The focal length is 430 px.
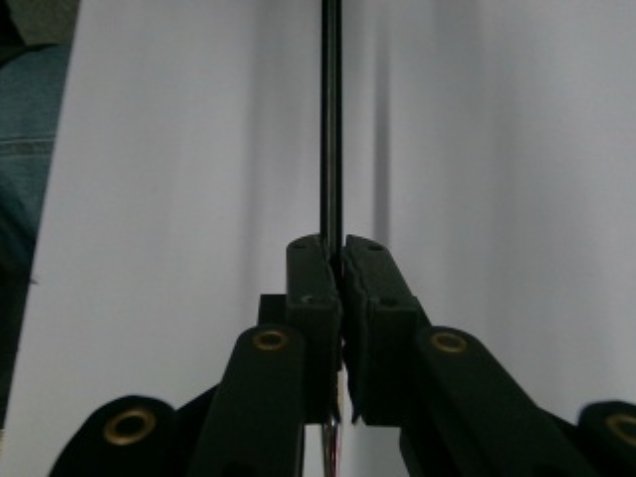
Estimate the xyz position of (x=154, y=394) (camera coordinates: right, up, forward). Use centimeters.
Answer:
(-6.0, -5.7, 15.3)

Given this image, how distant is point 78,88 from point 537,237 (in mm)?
204

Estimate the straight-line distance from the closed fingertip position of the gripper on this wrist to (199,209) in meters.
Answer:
0.080

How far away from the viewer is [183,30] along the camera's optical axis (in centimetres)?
19.5

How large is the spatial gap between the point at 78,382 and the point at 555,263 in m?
0.186

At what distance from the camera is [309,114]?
187 mm

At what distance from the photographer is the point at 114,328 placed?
15.9 centimetres

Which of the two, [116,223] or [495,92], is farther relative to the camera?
[495,92]

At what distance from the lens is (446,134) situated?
0.613 ft

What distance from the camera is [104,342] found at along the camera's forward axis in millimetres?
157

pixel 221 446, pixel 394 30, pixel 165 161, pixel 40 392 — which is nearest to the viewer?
pixel 221 446

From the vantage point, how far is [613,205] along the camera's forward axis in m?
0.181

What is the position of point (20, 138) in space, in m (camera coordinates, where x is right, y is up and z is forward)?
(-0.195, 0.066, 0.270)

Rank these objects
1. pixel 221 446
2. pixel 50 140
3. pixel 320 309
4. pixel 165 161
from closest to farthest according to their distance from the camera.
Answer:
pixel 221 446 → pixel 320 309 → pixel 165 161 → pixel 50 140

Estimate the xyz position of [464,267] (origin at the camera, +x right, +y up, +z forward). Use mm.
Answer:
(56, -11, 171)

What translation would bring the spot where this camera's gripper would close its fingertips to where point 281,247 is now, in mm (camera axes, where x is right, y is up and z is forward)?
(-16, 3, 58)

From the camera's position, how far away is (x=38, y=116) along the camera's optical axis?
273 mm

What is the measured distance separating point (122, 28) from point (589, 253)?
0.731ft

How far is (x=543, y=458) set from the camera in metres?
0.049

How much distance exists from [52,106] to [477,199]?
0.885 ft

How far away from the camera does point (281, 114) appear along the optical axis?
186 mm

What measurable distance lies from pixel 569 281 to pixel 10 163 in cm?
32.0

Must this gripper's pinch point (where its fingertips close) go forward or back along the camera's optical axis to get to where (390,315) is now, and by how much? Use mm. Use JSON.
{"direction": "back", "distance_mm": 40}

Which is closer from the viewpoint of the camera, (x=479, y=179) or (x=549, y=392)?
(x=549, y=392)

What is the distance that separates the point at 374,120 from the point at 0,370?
0.821 ft

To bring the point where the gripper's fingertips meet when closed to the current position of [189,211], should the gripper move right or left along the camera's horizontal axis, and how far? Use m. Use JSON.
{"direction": "left", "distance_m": 0.053}

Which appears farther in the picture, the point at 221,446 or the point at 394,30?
the point at 394,30
